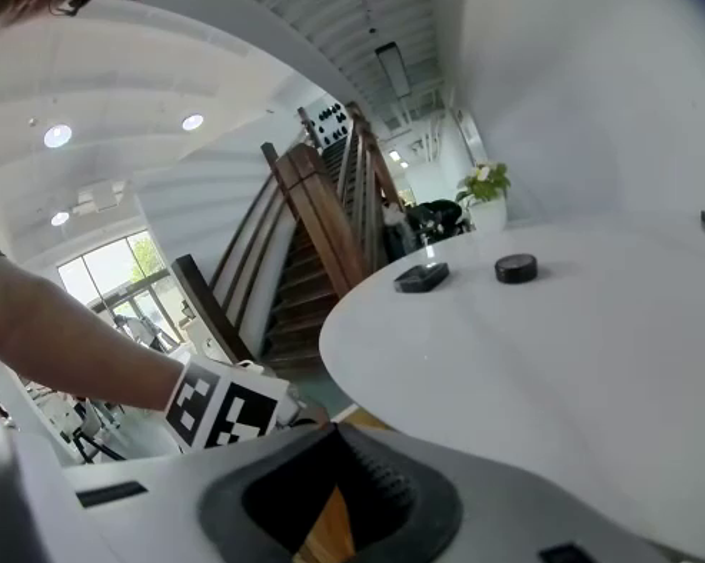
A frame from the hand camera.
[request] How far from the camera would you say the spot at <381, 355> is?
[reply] 19.8 centimetres
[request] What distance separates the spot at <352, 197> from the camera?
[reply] 152.9 centimetres
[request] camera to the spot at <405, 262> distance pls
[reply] 48.6 centimetres
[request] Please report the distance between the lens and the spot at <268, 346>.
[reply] 203.7 centimetres
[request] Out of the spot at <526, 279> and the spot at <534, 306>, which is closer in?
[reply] the spot at <534, 306>
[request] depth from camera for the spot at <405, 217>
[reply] 243.5 centimetres
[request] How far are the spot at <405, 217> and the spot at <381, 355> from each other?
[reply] 244.5 centimetres
